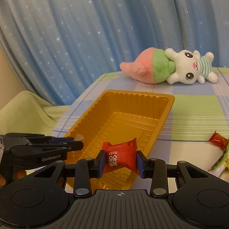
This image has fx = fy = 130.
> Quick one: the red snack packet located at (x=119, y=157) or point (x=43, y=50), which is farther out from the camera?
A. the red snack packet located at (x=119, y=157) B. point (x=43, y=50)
B
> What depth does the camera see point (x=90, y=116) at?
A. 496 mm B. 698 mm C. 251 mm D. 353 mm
D
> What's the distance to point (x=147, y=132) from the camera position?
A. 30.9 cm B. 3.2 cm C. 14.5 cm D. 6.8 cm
A
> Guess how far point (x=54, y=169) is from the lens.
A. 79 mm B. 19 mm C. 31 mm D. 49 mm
A
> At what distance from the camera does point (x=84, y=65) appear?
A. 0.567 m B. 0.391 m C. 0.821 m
C
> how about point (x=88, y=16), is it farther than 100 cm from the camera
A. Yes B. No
B
